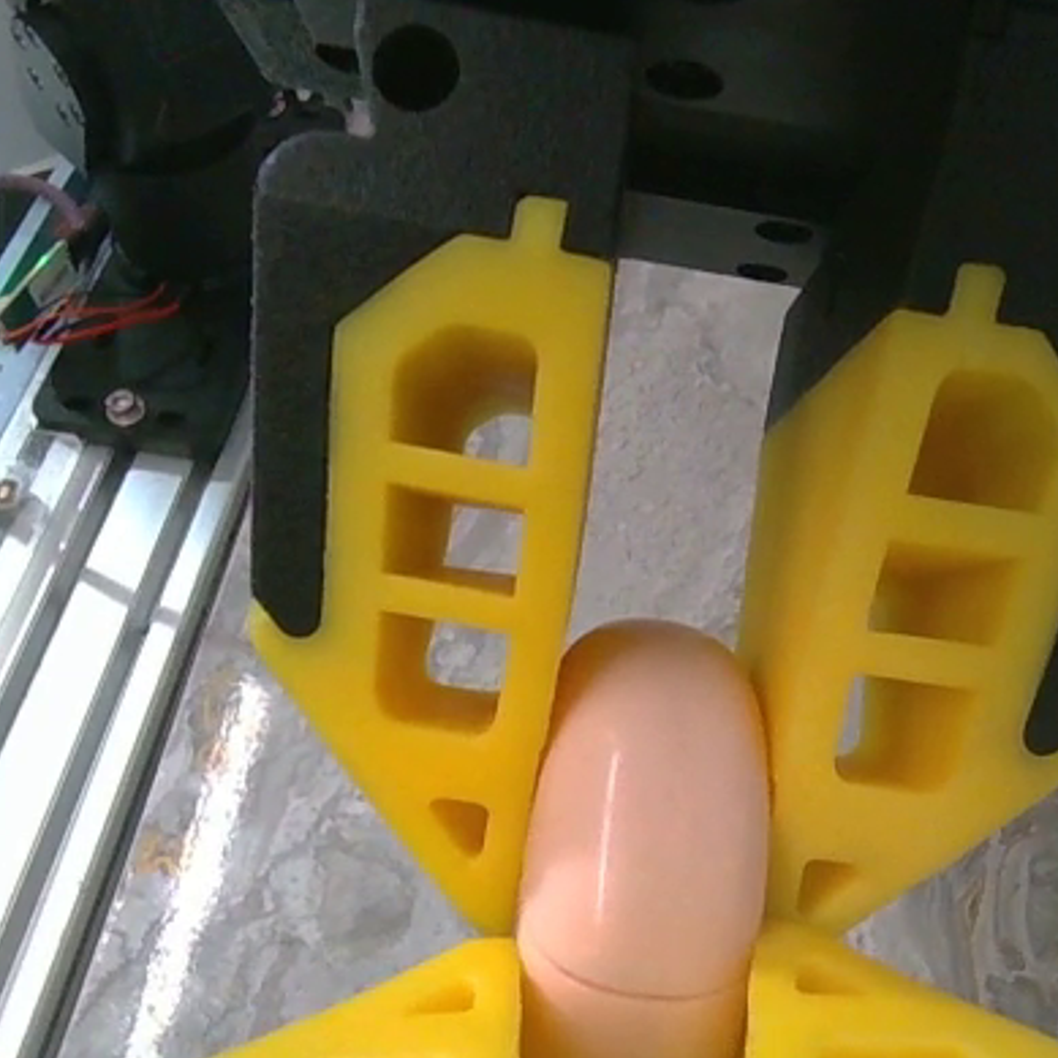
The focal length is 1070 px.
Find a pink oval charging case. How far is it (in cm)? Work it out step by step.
Position in the image: (643, 890)
Edge pixels: (525, 867), (765, 902)
Span in the image = √((765 − 525)² + (902 − 867)²) = 243 px
Physical span ≈ 1.9 cm
Depth = focal length × physical span ÷ span in the image = 1070 × 1.9 ÷ 243 = 8.4 cm
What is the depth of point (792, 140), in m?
0.10
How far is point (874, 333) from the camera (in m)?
0.08
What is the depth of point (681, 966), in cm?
7.8
